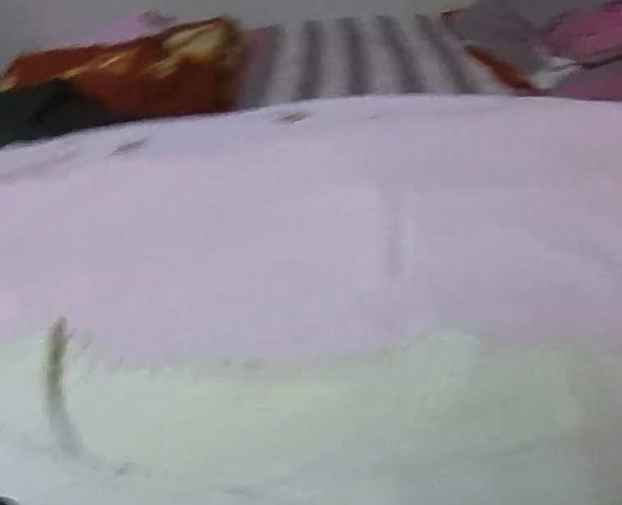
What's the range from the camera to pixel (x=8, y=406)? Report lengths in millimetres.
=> 207 millimeters
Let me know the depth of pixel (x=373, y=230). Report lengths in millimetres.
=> 275 millimeters
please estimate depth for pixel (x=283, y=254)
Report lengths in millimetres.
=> 267 millimeters
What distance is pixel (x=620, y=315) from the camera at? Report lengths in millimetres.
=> 221 millimeters
